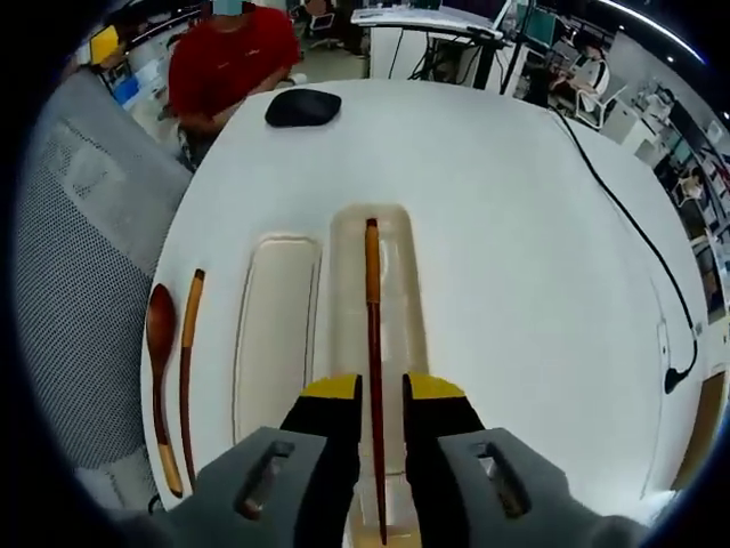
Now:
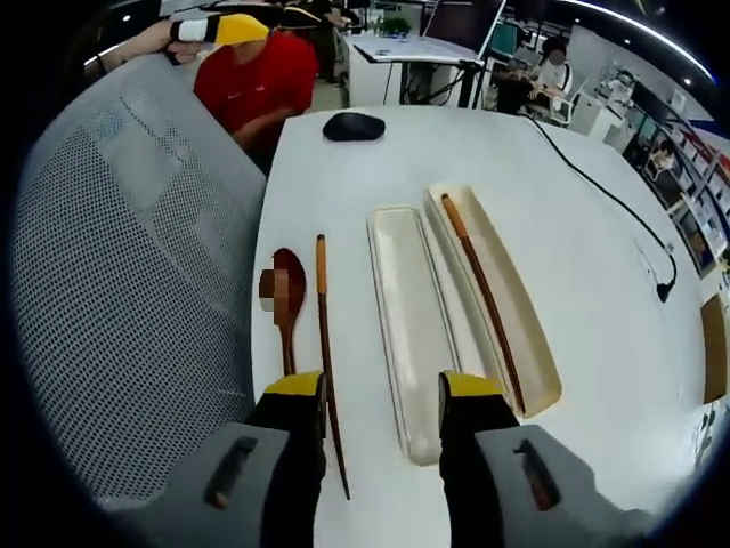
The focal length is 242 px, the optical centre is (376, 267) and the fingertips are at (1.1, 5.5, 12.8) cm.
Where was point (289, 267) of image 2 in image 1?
[162, 309]
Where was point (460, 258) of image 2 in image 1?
[350, 319]
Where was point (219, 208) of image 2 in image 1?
[127, 225]
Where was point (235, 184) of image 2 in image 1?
[150, 192]
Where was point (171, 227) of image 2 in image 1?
[77, 253]
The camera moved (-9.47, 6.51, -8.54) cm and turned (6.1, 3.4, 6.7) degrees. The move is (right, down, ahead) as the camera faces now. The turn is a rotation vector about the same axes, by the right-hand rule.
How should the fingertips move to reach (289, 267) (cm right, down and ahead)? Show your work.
Match in image 1: (162, 309)
Lens distortion: too large to triangulate
Depth by eye ≈ 20.3 cm
Right of the camera ≈ -7.7 cm
Down from the camera ≈ 0.0 cm
From the fingertips = (right, down, depth) − fingertips = (-7.7, 0.0, 20.3) − (1.1, 5.5, 12.8) = (-8.8, -5.5, 7.5) cm
Between the fingers? no
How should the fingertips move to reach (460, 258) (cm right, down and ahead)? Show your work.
Match in image 1: (350, 319)
Lens distortion: small
Corrected for the turn = (350, 319) rotated by (-6.1, -3.4, -6.7) degrees = (342, 351)
Shift in x = 342 − 460 = -118 px
Pixels from centre = 342 − 376 = -34 px
Depth = (focal length × move right − pixels from centre × move ahead) / shift = (242 × (-9.47) − (-34) × (-8.54)) / (-118) = (-2291.74 − 290.36) / (-118) = -2582.1 / (-118) = 21.9 cm
Right of the camera ≈ 7.9 cm
Down from the camera ≈ -0.9 cm
From the fingertips = (right, down, depth) − fingertips = (7.9, -0.9, 21.9) − (1.1, 5.5, 12.8) = (6.8, -6.4, 9.1) cm
Between the fingers? no
